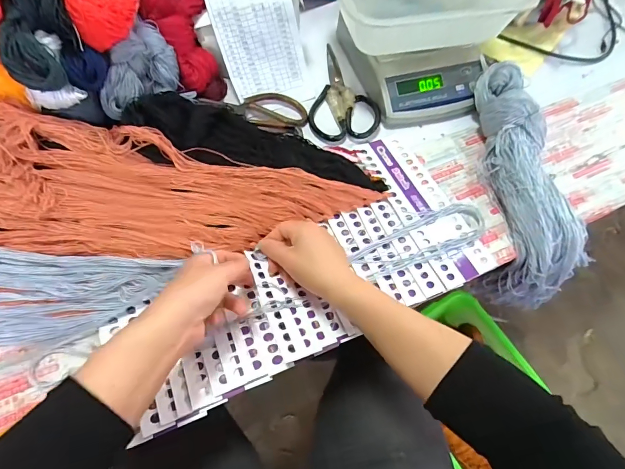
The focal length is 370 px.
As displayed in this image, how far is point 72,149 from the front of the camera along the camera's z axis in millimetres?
433

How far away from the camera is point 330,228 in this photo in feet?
1.57

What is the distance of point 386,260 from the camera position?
460 mm

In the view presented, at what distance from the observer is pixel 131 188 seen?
0.44m

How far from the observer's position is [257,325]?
41.5cm

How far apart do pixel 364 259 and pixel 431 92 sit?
12.02 inches

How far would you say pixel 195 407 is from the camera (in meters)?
0.38

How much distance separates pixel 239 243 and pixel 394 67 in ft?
1.17

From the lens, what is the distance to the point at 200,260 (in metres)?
0.37

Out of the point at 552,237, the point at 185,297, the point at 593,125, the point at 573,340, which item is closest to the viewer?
the point at 185,297

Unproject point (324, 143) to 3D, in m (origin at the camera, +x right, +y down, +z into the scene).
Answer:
(0.019, -0.137, 0.552)

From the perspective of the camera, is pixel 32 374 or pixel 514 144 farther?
pixel 514 144

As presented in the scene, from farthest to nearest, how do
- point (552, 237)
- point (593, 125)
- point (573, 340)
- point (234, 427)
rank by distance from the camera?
point (573, 340), point (593, 125), point (234, 427), point (552, 237)

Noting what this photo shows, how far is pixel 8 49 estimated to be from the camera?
376 millimetres

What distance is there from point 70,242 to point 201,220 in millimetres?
146

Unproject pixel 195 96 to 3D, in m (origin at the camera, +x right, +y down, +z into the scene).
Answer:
(-0.170, -0.200, 0.532)

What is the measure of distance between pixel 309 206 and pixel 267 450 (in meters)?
0.80

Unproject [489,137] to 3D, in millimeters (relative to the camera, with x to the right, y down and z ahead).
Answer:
(264, -144, 546)

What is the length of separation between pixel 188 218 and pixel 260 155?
0.432ft

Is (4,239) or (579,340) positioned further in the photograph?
(579,340)

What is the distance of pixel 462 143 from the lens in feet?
1.88

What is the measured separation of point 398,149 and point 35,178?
47.1 cm

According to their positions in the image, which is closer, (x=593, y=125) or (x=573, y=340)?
(x=593, y=125)
